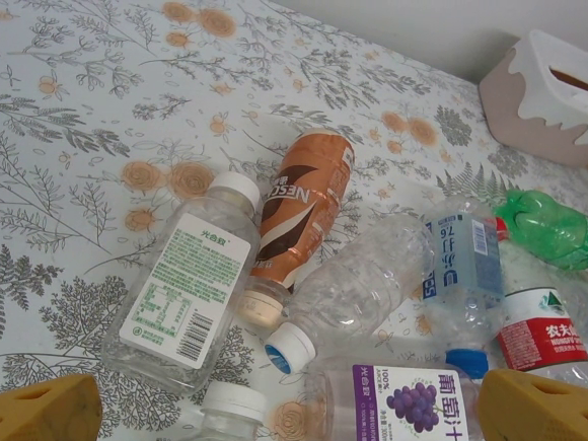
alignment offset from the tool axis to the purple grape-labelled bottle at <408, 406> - 0.087 metres to the right; 0.152 metres down
